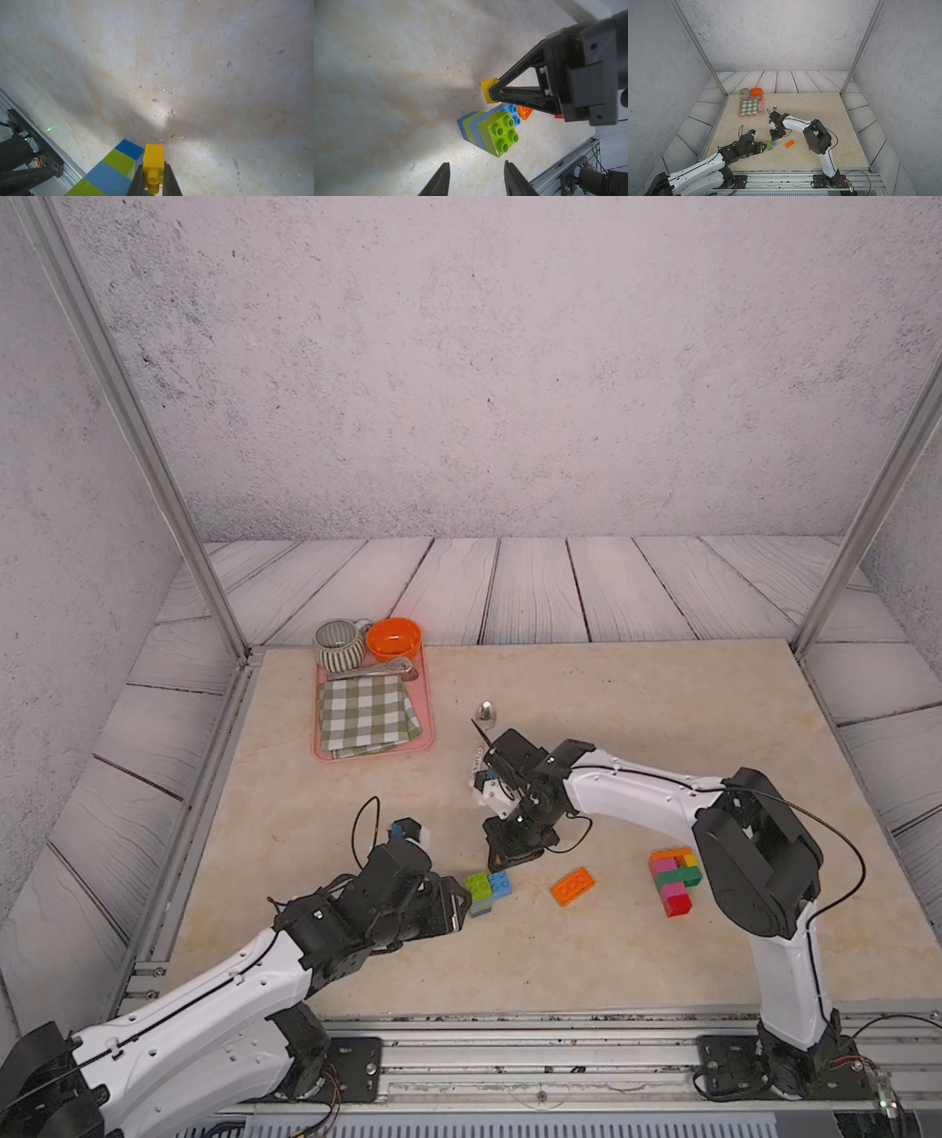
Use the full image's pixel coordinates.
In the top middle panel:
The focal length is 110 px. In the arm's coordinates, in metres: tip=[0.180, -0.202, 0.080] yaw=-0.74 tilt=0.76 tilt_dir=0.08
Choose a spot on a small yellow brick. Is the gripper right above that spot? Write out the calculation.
Small yellow brick: at (488, 92)
Where the gripper would land: (447, 145)
Error right in the image ≈ 0.041 m
Error up in the image ≈ 0.067 m
Image right, in the arm's axes = (cos(yaw), sin(yaw)) = (cos(-0.74), sin(-0.74)) = (0.738, -0.674)
Image up, in the arm's axes = (-sin(yaw), cos(yaw)) = (0.674, 0.738)
Move = error right * image right + error up * image up = 0.041 * (0.738, -0.674) + 0.067 * (0.674, 0.738) = (0.075, 0.022) m
Goal = tip + move = (0.180, -0.202) + (0.075, 0.022) = (0.255, -0.180) m
Length of the move = sqrt(0.075^2 + 0.022^2) = 0.078 m
Lined up (within 0.02 m)? 0.078 >= 0.02, so no
